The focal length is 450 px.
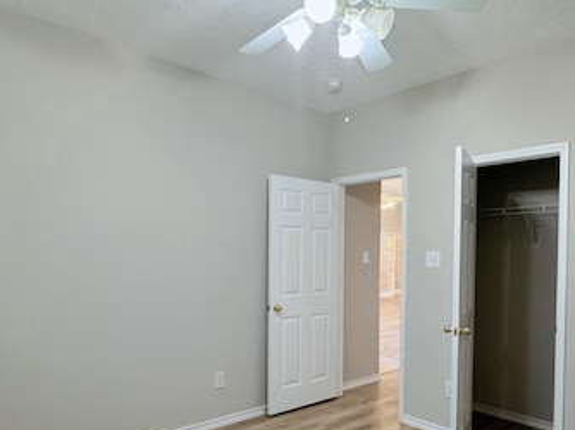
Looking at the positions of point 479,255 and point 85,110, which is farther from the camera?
point 479,255

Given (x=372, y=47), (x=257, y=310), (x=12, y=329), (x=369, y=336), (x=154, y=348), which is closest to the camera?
(x=372, y=47)

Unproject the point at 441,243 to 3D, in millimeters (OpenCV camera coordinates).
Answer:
(1192, 234, 3315)

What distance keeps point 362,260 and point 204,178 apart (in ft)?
6.22

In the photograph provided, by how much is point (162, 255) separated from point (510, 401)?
10.2ft

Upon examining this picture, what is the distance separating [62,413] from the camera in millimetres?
2797

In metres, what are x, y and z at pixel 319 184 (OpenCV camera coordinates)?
(0.31, -0.25, 4.08)

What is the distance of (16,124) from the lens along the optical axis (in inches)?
111

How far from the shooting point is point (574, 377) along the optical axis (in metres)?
2.51

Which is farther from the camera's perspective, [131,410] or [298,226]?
[298,226]

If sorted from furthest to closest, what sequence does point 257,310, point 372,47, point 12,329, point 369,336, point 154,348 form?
1. point 369,336
2. point 257,310
3. point 154,348
4. point 12,329
5. point 372,47

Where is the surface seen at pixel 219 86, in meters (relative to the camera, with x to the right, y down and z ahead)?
(-0.51, -0.97, 3.68)

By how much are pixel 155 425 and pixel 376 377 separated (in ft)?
7.87

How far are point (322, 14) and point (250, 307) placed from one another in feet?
8.10

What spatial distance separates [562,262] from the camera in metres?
2.65

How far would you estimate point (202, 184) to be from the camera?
11.6 feet

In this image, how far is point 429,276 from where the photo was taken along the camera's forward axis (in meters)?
3.37

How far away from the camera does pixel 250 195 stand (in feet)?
12.4

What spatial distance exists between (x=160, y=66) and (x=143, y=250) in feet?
4.30

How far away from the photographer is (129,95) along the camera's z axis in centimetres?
324

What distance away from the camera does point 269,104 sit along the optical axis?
3.98 m

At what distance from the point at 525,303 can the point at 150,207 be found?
122 inches
